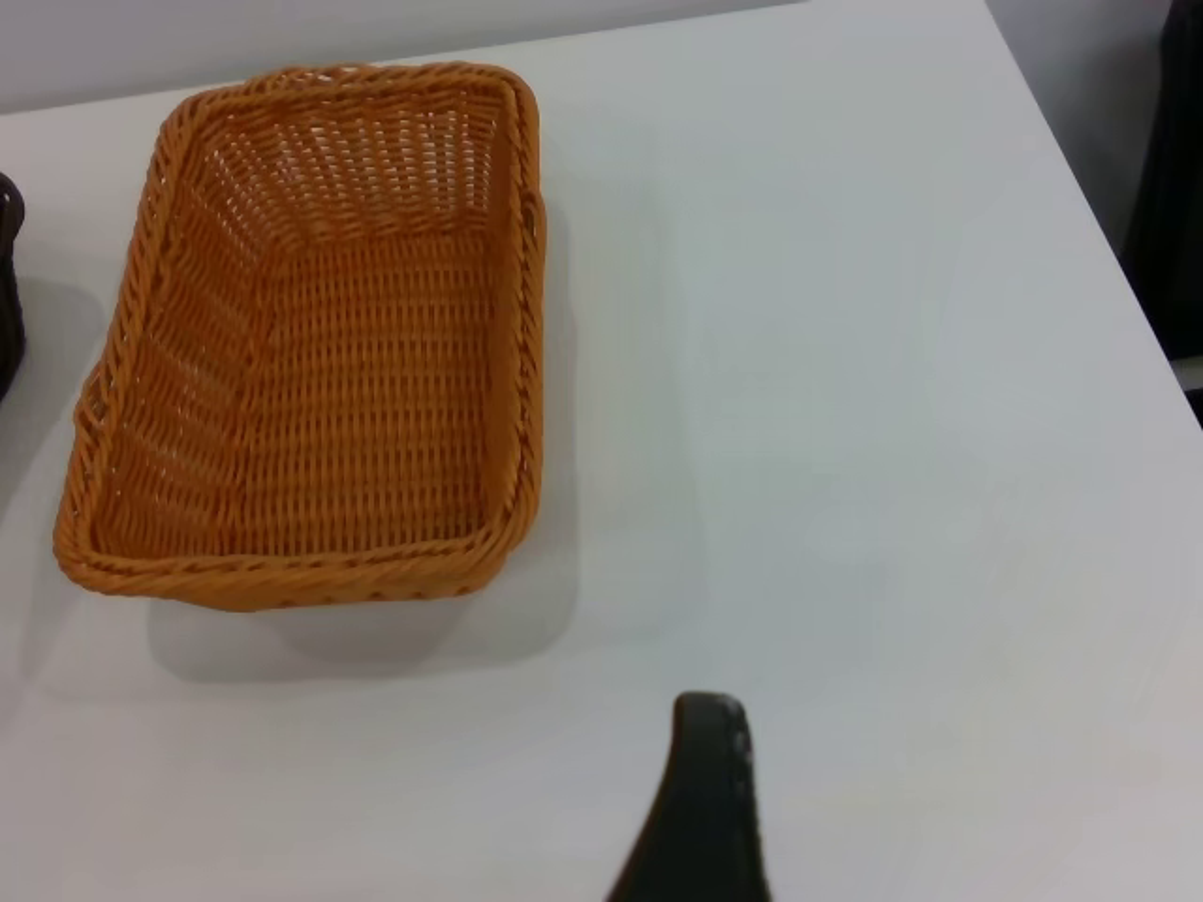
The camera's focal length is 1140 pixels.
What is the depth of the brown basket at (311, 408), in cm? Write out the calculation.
True size ~ 20.2 cm
Edge pixels: (109, 333), (539, 340)
Size in the image = sqrt((539 - 109)**2 + (340 - 333)**2) = 430 px
Distance = focal length * true size / size in the image = 1140 * 20.2 / 430 = 53.6 cm
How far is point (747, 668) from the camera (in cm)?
49.8
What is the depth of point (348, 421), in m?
0.58
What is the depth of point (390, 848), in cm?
46.8
